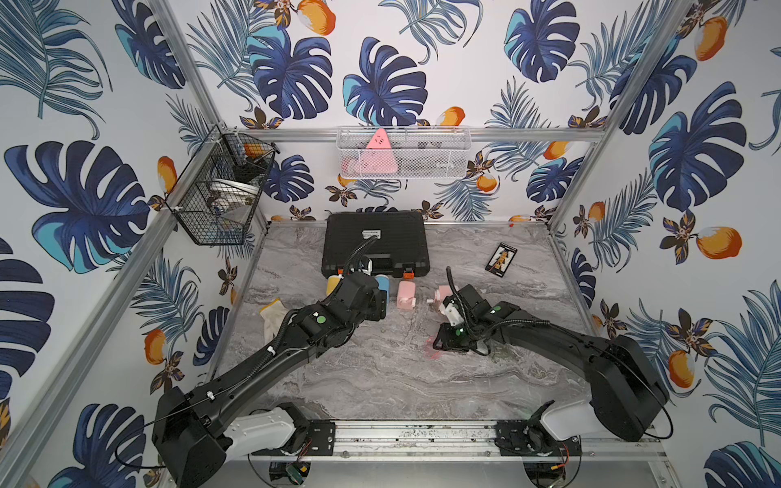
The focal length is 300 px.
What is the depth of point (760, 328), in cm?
54.6
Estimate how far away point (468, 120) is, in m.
0.936
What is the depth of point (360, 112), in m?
0.917
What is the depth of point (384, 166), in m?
0.903
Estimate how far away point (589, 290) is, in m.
1.053
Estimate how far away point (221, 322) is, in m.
0.992
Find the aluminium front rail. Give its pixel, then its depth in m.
(363, 440), 0.773 m
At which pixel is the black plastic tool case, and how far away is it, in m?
(348, 236), 1.103 m
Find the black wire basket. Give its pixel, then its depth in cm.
(214, 201), 85.0 cm
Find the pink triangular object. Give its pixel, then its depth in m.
(378, 157), 0.921 m
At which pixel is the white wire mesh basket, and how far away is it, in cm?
(366, 152), 93.4 cm
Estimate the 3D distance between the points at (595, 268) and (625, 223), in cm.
19.0
